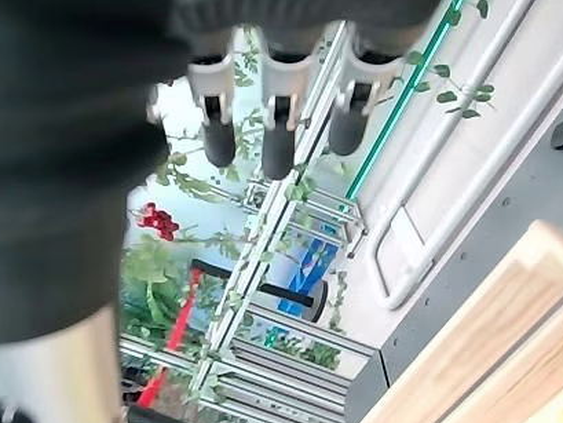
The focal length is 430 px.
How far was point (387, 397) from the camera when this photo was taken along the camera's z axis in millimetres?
388

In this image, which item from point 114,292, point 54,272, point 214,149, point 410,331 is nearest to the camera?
point 54,272

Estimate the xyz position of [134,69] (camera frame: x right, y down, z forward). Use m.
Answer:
(-0.022, -0.021, 0.065)

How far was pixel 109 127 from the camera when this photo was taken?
0.065 meters

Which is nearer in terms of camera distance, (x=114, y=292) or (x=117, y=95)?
(x=117, y=95)

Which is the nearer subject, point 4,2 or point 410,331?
point 4,2

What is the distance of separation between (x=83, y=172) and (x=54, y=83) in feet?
0.044

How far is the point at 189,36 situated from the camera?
80 mm

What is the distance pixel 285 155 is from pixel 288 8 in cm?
13.1

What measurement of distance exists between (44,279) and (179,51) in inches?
1.74

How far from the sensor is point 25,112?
2.18 inches

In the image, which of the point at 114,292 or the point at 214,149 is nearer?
the point at 114,292

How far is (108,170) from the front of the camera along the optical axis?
0.067 meters

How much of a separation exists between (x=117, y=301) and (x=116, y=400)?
0.042 metres

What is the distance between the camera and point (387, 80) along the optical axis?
0.148 meters

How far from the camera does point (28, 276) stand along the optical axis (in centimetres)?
6.8

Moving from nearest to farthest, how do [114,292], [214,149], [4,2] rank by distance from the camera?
[4,2]
[114,292]
[214,149]

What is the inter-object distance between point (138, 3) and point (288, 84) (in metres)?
0.119

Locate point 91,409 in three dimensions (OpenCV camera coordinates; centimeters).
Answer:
(-5.6, 5.9, 11.8)

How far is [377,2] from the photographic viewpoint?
3.75 inches

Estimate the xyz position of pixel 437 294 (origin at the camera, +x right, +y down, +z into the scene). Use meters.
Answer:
(0.247, 0.135, 0.731)

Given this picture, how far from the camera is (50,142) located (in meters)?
0.059
